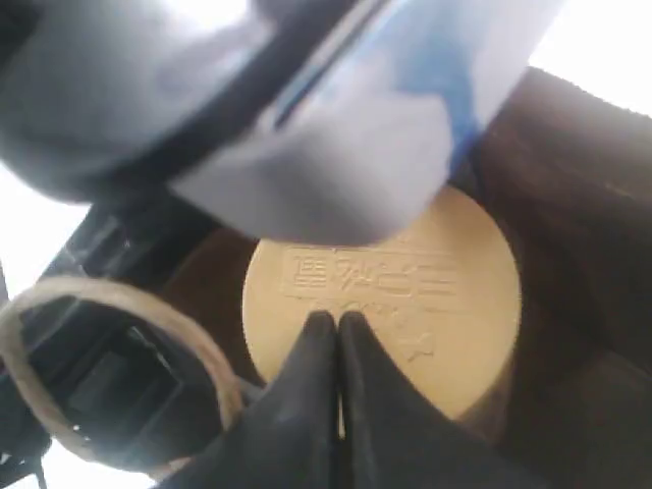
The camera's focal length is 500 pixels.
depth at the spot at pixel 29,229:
51.0 cm.
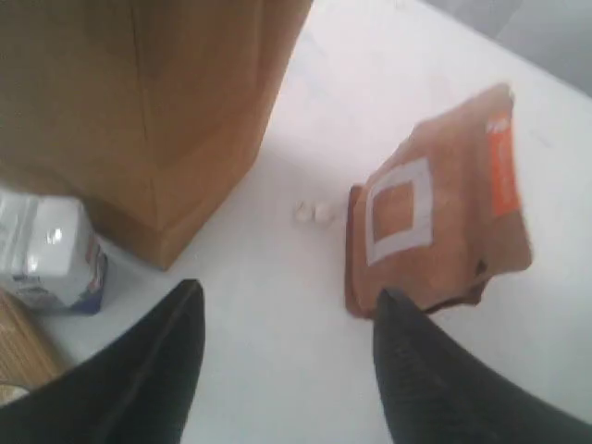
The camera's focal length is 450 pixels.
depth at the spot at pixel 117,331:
31.9 cm.
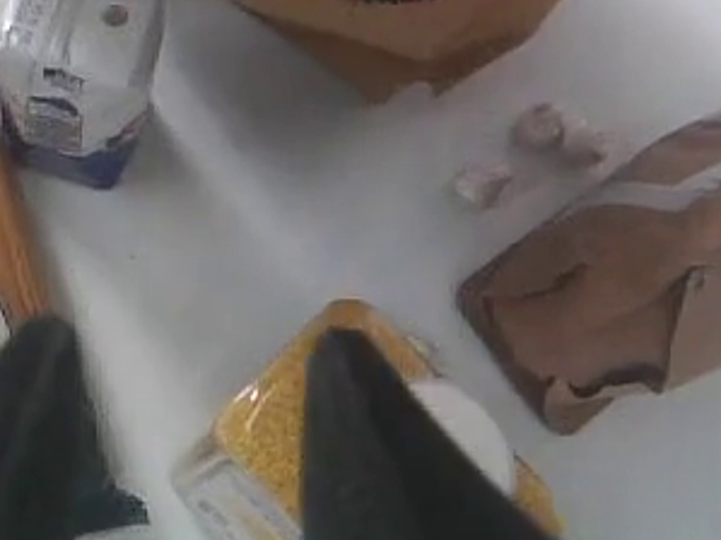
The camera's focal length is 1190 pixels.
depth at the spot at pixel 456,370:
44.8 cm.
